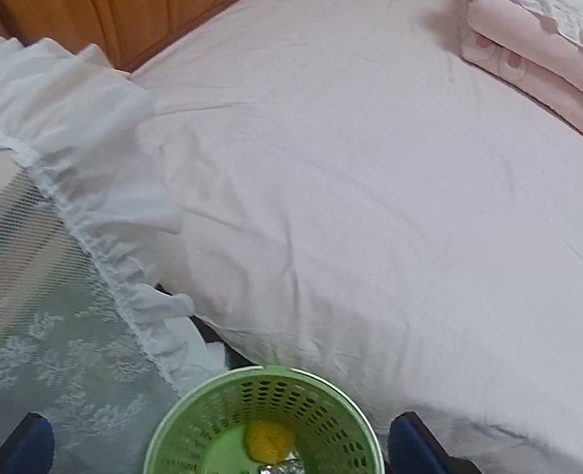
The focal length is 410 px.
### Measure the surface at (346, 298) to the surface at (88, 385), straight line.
0.340m

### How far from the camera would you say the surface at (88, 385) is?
0.325m

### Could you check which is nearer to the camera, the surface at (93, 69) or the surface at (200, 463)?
the surface at (93, 69)

